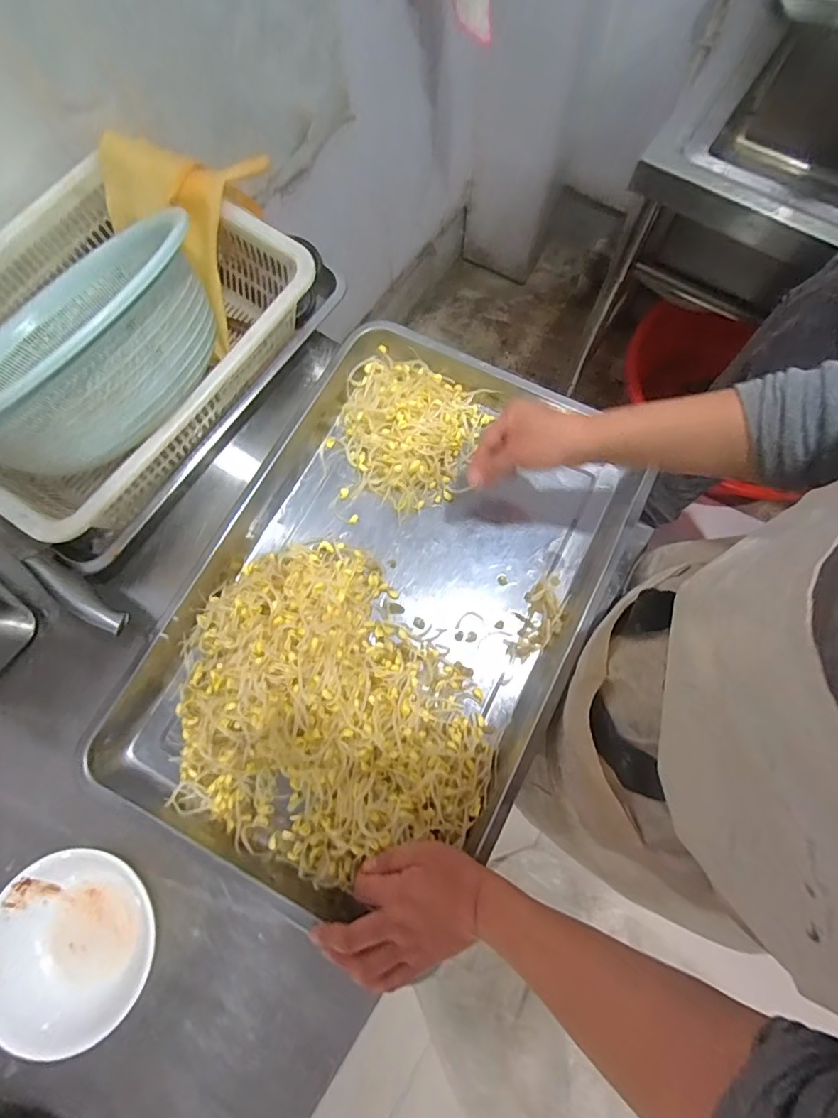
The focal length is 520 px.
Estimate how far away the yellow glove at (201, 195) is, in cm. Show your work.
Edge pixels: (107, 132), (220, 359)
True size ≈ 30.7 cm
Apparent size = √((220 − 107)² + (359 − 132)²) = 254 px
Depth = focal length × true size ÷ apparent size = 520 × 30.7 ÷ 254 = 62.9 cm
